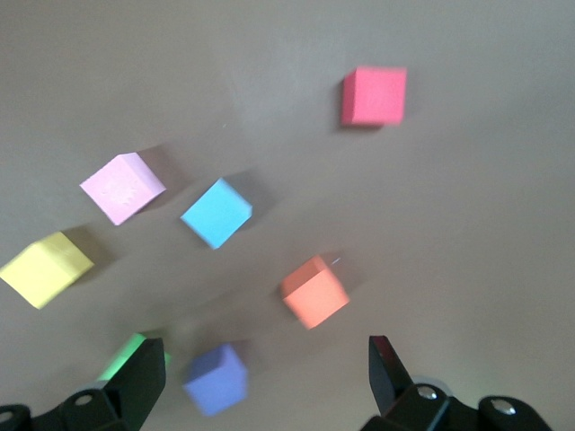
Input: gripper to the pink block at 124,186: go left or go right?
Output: Easy: left.
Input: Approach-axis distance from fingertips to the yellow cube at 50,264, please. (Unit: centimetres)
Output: Approximately 25.7 cm.
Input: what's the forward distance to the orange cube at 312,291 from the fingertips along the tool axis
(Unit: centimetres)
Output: Around 28.8 cm to go.
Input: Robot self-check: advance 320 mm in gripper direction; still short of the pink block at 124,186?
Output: no
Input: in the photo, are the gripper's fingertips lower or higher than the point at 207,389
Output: The gripper's fingertips are higher in the photo.
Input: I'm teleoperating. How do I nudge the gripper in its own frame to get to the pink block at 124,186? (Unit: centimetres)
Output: The fingertips will meet the pink block at 124,186 after a gripper-frame move of 18.2 cm to the left, 6.7 cm up and 25.6 cm forward.
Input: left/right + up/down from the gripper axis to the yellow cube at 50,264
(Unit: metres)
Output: Go 0.278 m to the left and 0.028 m down.
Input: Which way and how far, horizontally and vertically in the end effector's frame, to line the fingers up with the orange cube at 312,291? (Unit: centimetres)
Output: The in-plane displacement from the gripper axis to the orange cube at 312,291 amounts to 4.3 cm to the right and 7.2 cm down.
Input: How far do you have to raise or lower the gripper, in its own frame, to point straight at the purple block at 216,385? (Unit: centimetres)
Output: It's 20.7 cm down.
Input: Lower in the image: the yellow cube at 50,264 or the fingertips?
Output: The fingertips are lower in the image.
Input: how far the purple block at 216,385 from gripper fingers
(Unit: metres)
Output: About 0.367 m straight-line.
